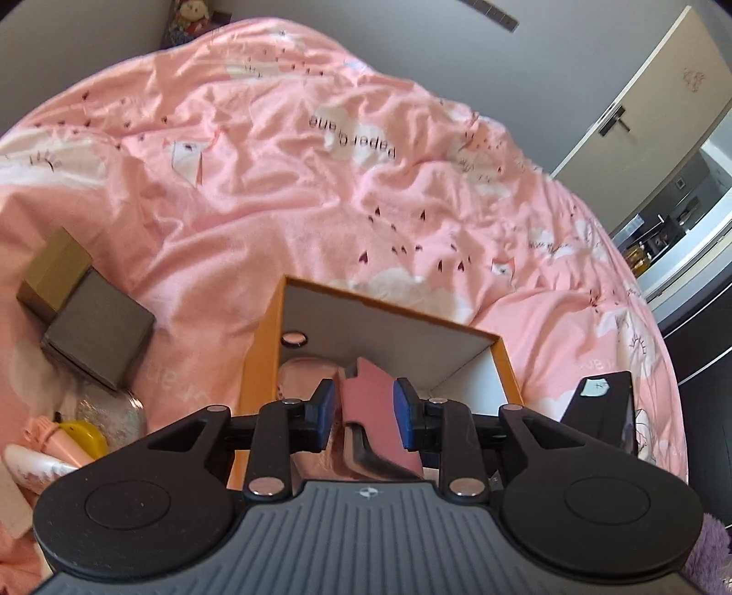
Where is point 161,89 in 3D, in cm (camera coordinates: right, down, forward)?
(-34.0, -35.7, 40.2)

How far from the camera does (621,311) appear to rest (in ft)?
1.727

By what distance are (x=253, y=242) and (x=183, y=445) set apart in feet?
0.881

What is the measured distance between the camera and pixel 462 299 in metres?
0.424

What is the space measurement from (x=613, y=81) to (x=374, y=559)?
7.645ft

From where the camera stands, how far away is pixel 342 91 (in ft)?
1.872

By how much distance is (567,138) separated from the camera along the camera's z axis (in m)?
1.656

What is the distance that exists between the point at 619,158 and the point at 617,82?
509mm

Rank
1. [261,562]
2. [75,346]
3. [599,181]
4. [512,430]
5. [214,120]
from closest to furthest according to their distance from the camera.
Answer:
[261,562], [512,430], [75,346], [214,120], [599,181]

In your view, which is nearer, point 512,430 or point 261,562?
point 261,562

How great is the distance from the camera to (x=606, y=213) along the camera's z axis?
1928mm

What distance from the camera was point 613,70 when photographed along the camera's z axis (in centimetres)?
122.2

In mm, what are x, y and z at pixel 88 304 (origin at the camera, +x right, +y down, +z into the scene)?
(-213, -1, 196)

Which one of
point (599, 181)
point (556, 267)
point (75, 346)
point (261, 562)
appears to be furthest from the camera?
point (599, 181)

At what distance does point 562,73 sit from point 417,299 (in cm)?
195.6

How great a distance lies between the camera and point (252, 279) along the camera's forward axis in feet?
1.015

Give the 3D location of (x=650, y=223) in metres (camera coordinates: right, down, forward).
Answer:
(3.826, -1.108, 3.336)

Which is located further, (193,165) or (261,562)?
(193,165)

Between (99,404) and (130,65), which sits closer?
(99,404)

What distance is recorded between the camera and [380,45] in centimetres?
147.1

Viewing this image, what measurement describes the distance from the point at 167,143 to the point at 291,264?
271 mm

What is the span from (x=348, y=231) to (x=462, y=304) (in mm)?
169

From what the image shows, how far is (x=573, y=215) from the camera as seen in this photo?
3.094 feet
